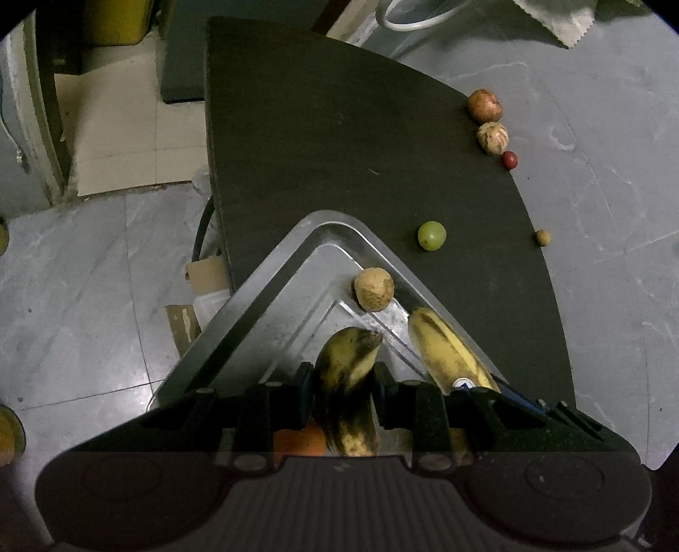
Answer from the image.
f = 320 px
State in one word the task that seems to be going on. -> Sorting
Tell me if the dark table at column 339, row 149 is nearer to the camera than 38cm. Yes or no? -> Yes
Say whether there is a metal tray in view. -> Yes, there is one.
Compute the depth of the spot at column 484, row 105 in camera coordinates. (Unit: cm) -> 41.3cm from the camera.
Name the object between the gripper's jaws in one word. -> Banana
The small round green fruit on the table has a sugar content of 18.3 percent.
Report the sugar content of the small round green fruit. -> Its sugar content is 18.3 percent.
